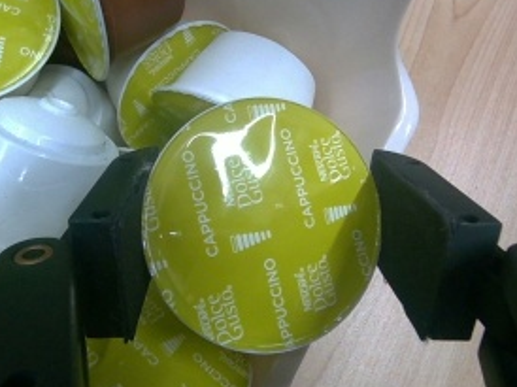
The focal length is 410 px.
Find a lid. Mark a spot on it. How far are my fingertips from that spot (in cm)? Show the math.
Where the fingertips would meet: at (261, 195), depth ≈ 11.4 cm
Lid: at (261, 206), depth ≈ 8.4 cm
Forward = object depth - fingertip depth = 8.4 - 11.4 = -3.0 cm
Right of the fingertips ≈ -0.2 cm
Down from the fingertips ≈ 0.0 cm
Distance = √(forward² + right² + down²) = √((-3.0)² + (-0.2)² + 0.0²) = 3.0 cm
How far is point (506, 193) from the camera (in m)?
0.17
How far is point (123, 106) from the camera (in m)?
0.12
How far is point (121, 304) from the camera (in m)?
0.07
